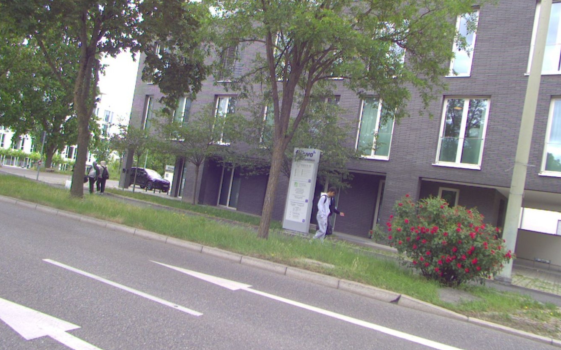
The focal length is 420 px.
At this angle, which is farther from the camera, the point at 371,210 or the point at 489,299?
the point at 371,210

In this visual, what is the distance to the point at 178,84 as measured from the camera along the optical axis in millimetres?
12732

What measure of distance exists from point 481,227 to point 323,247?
148 inches

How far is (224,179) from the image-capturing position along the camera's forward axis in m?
25.3

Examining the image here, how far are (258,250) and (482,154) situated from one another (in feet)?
37.0

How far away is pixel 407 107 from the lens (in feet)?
36.1

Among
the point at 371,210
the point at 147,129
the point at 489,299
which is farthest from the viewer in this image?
the point at 147,129

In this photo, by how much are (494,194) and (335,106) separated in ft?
24.6

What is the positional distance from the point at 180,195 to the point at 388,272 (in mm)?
21112

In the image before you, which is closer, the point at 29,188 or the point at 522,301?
the point at 522,301

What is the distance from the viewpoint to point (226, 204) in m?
24.4

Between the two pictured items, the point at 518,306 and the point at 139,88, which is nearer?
the point at 518,306

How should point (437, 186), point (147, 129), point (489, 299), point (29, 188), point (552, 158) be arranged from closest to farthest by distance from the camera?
point (489, 299)
point (552, 158)
point (29, 188)
point (437, 186)
point (147, 129)

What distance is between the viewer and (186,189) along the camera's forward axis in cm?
2419

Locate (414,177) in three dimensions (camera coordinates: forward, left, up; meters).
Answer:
(17.16, -5.42, -0.11)

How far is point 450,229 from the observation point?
7378mm

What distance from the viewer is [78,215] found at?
413 inches

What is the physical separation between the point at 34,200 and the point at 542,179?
16.5m

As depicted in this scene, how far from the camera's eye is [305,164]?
15.3 meters

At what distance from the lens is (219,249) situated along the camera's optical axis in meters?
8.36

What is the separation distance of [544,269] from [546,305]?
40.4 ft

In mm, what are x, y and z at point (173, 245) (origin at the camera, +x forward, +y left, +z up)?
(8848, 2304, -1463)

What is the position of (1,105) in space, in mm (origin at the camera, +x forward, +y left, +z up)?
(31665, 21720, 5227)
